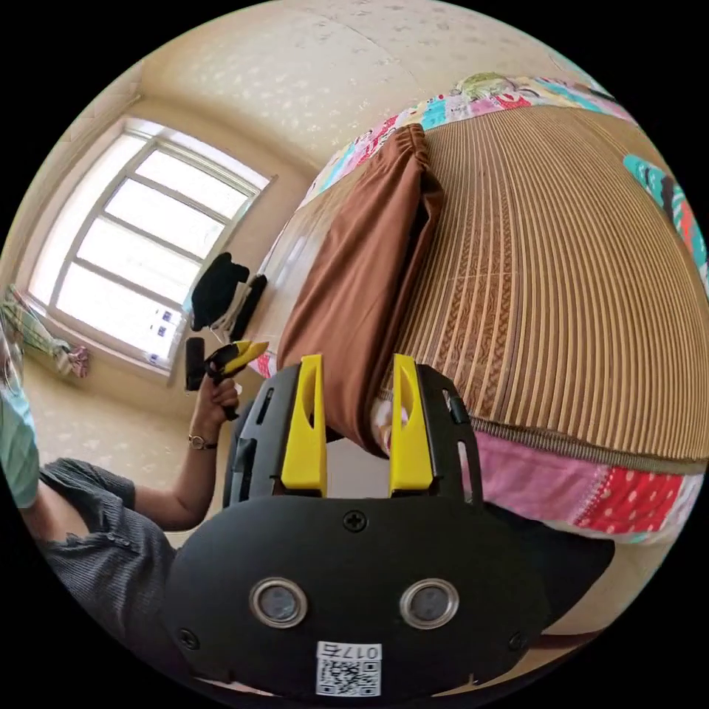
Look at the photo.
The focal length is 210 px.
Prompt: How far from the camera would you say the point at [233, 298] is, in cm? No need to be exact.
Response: 74 cm

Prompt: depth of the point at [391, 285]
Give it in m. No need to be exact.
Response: 0.23 m

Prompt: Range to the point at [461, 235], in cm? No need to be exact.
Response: 20 cm

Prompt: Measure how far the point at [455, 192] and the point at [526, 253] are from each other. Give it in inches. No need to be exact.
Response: 7 in

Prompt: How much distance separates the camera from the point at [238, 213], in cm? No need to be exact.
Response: 127 cm

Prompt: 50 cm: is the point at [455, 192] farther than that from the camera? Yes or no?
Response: no

